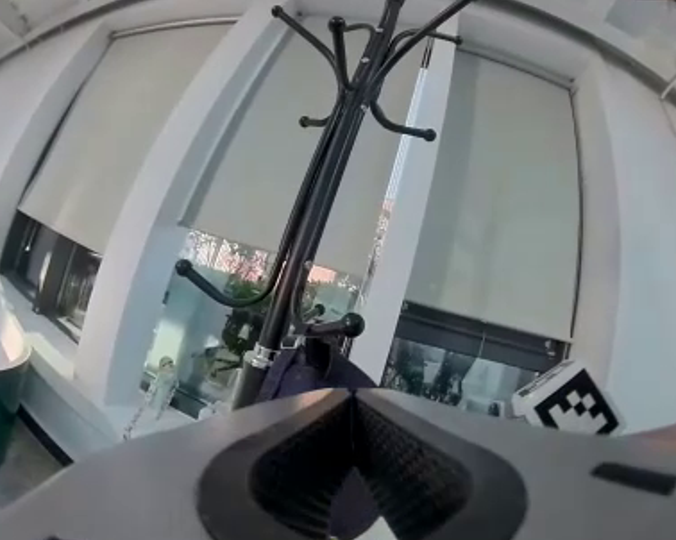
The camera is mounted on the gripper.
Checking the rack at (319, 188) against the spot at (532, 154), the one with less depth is the rack at (319, 188).
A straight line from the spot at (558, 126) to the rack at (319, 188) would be 145.2 cm long.
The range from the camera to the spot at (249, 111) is 108.6 cm.
